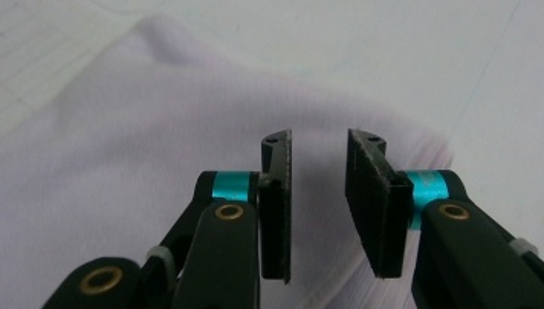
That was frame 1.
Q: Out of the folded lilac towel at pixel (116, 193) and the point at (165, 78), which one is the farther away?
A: The point at (165, 78) is deeper.
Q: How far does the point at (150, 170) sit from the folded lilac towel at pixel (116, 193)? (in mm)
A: Estimated: 19 mm.
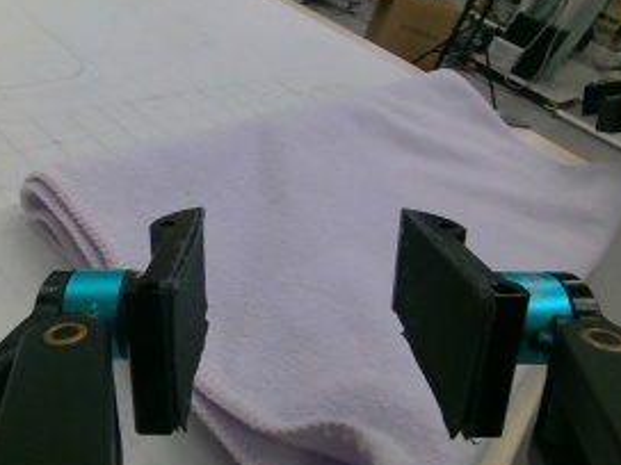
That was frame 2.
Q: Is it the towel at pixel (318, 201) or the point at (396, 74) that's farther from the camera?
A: The point at (396, 74) is the farther one.
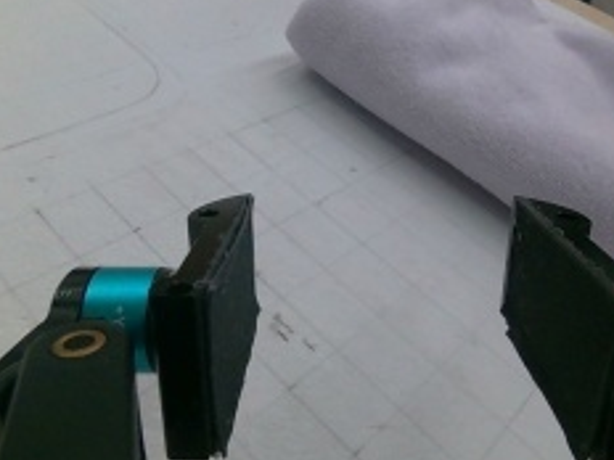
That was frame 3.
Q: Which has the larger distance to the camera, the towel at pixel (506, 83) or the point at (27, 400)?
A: It would be the towel at pixel (506, 83).
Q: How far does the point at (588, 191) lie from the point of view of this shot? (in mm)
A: 201 mm, roughly.
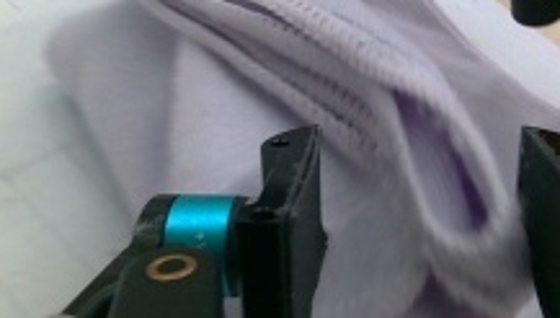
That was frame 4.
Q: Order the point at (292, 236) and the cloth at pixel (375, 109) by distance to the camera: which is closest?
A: The point at (292, 236) sits closer.
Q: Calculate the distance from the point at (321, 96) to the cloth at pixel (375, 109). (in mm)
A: My estimate is 16 mm.
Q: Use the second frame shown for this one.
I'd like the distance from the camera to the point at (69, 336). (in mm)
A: Roughly 64 mm from the viewpoint.
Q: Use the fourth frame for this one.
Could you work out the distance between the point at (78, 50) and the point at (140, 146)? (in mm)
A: Roughly 45 mm.
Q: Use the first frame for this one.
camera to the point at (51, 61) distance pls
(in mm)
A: The depth is 210 mm.
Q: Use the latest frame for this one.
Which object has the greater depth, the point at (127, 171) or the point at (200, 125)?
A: The point at (127, 171) is deeper.
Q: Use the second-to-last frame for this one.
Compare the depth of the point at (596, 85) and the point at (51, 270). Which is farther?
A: That would be the point at (596, 85).
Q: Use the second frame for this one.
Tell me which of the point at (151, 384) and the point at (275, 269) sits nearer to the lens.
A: That's the point at (151, 384).
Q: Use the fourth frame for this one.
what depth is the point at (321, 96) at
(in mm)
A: I'd say 128 mm.
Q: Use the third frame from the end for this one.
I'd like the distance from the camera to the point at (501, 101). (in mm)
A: The camera is 2936 mm from the point at (501, 101).
